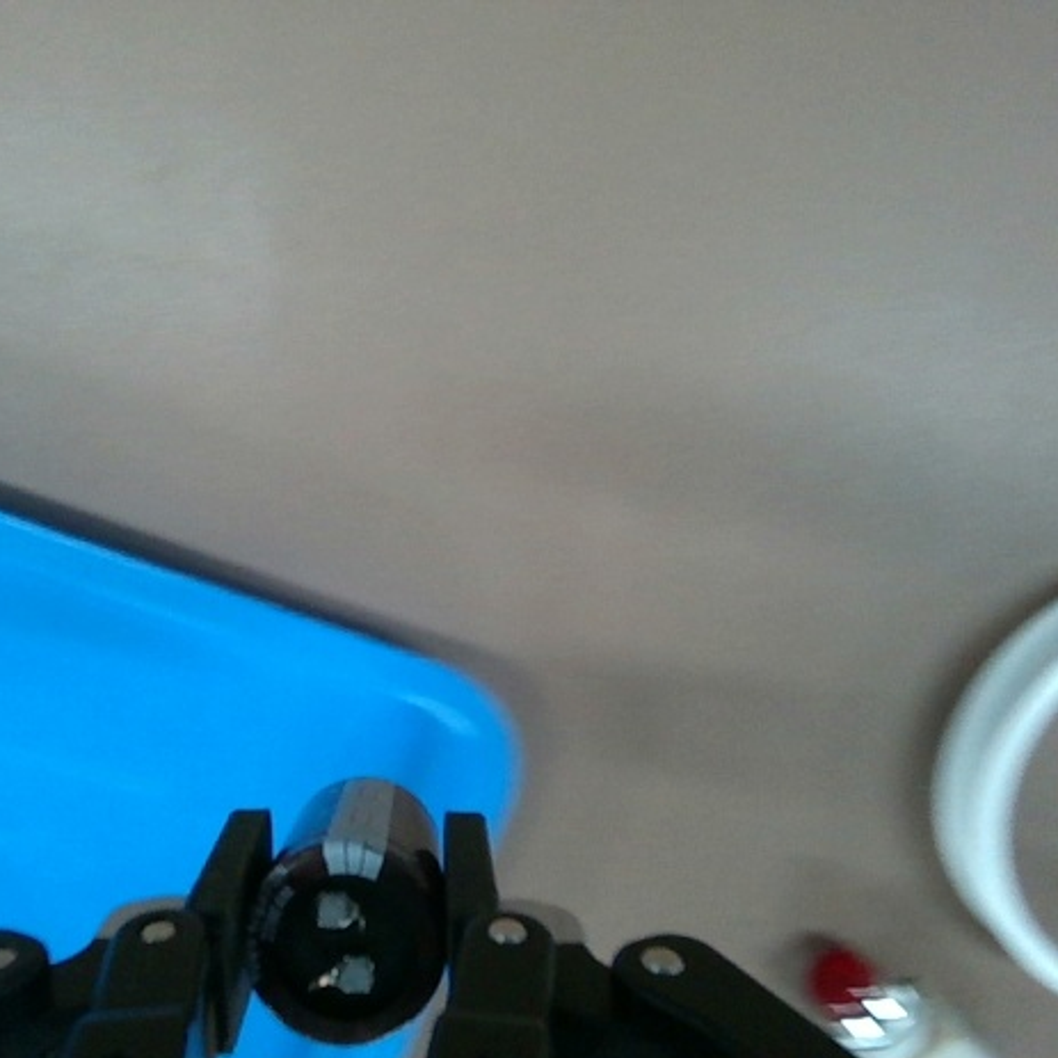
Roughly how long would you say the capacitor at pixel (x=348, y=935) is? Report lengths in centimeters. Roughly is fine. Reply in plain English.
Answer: Looks like 4 cm.
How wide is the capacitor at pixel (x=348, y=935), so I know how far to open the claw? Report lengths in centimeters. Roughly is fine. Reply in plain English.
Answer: I'd estimate 3 cm.
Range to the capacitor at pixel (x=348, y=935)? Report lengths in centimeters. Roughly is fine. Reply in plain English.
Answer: About 13 cm.
